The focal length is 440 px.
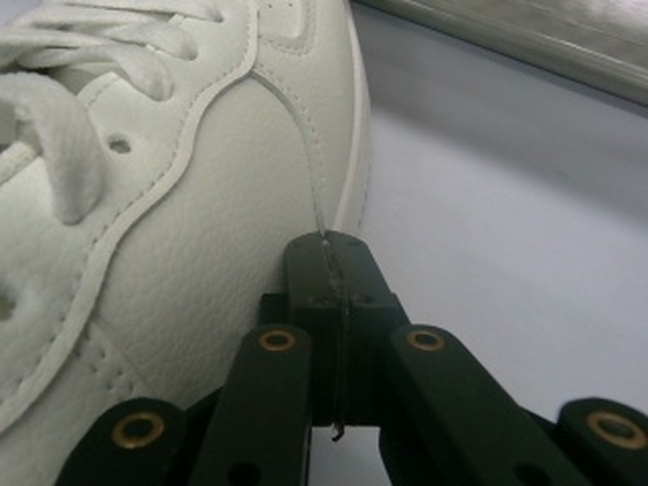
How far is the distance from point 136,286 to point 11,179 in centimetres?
2.6

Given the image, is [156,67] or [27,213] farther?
[156,67]

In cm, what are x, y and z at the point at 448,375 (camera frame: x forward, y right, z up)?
(6.3, 1.7, -1.8)

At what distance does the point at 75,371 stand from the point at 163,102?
54mm

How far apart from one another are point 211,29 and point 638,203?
0.144 m

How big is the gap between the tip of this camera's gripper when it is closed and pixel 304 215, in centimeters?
1.4

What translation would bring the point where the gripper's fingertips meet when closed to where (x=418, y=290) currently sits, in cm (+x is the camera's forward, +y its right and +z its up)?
(3.3, 3.2, -0.9)

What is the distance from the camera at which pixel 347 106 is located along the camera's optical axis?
0.143 m

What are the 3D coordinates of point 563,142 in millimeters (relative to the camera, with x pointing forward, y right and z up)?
(162, 84, 35)

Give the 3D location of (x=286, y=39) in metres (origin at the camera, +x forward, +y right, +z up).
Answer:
(0.125, -0.011, 0.058)

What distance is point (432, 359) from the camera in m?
0.066

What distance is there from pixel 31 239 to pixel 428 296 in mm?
114

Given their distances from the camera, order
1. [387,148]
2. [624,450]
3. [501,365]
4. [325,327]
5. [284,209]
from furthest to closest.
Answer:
1. [387,148]
2. [501,365]
3. [284,209]
4. [325,327]
5. [624,450]

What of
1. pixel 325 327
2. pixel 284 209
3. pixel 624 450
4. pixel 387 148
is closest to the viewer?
pixel 624 450

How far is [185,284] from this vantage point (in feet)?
0.264

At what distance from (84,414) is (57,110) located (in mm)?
48

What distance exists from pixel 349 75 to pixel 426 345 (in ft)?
0.357

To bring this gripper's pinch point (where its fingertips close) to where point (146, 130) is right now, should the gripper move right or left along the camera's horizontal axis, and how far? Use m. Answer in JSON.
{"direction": "left", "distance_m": 0.033}

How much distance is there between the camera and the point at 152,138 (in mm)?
83

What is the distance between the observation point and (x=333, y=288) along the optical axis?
0.084 metres

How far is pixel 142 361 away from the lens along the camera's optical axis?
0.238 feet

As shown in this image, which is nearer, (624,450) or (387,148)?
(624,450)

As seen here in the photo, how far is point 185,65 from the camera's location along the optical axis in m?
0.094

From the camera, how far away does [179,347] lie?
78mm

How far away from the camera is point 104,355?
68mm

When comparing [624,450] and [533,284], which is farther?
[533,284]

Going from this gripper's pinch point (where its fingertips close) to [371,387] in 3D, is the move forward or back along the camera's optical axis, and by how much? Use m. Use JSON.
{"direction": "back", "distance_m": 0.036}
